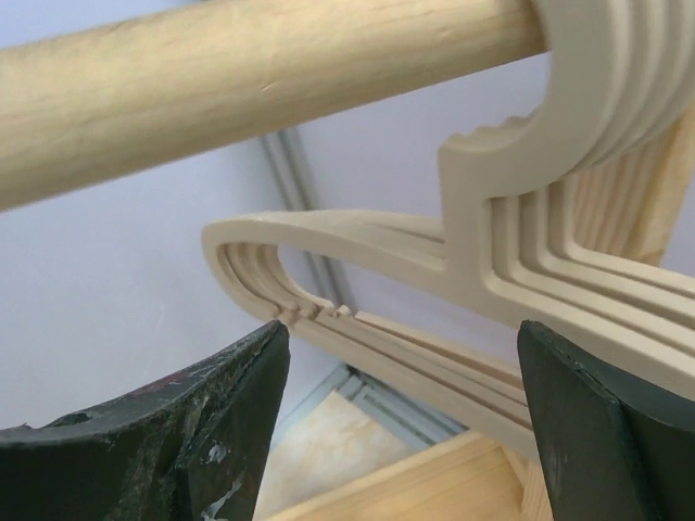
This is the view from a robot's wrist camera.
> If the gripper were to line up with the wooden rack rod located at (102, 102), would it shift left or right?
left
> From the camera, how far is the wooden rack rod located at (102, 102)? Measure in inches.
3.3
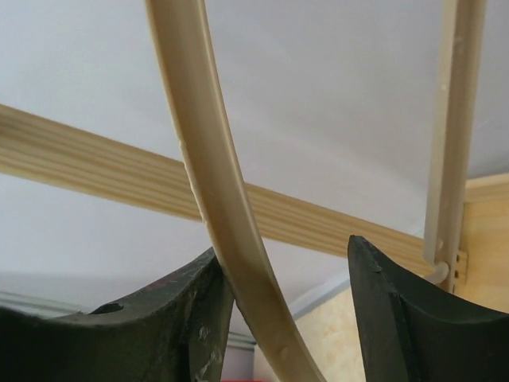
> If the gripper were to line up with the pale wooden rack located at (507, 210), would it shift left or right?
right
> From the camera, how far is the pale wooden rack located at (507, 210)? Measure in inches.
18.2
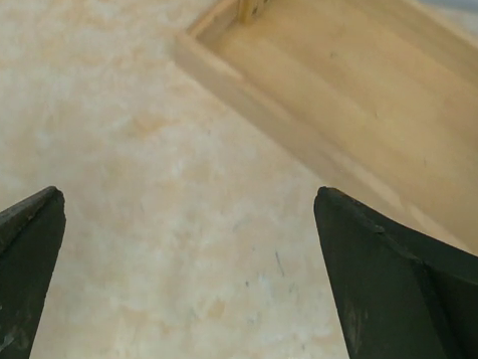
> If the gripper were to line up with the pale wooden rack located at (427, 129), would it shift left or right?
right
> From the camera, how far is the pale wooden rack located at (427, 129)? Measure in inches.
19.6
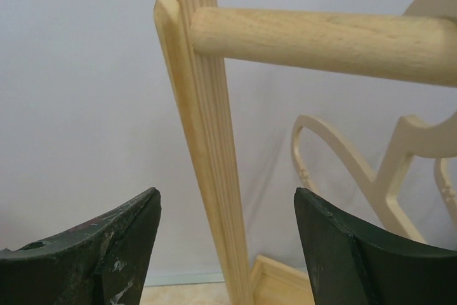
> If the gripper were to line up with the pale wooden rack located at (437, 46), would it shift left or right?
right
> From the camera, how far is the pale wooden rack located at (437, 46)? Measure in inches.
4.4
